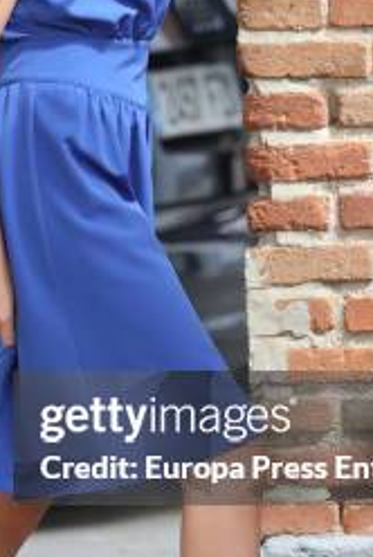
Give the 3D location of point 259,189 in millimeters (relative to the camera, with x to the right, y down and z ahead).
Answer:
(112, -136, 11774)

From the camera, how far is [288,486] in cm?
1172

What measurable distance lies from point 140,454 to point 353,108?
839 millimetres

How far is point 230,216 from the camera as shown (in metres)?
18.1

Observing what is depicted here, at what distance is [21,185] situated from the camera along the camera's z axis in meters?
11.0

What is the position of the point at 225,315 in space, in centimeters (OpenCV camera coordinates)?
(9, 9, 1817)

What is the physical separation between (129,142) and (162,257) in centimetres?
17

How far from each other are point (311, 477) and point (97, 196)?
91 cm

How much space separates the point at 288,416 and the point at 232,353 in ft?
22.5

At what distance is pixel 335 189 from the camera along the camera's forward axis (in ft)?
38.4

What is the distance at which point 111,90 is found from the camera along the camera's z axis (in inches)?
435

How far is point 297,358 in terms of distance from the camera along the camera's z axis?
11.7 metres

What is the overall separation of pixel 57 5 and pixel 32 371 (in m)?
0.52

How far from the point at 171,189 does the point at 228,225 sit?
244 millimetres

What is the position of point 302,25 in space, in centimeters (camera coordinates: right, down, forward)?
(18, -38, 1166)

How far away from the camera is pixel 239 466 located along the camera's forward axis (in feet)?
36.6

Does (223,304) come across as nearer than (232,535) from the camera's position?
No

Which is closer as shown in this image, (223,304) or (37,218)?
(37,218)

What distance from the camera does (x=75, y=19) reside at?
433 inches

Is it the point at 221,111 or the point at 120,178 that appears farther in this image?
the point at 221,111

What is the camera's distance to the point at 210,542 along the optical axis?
11091 millimetres
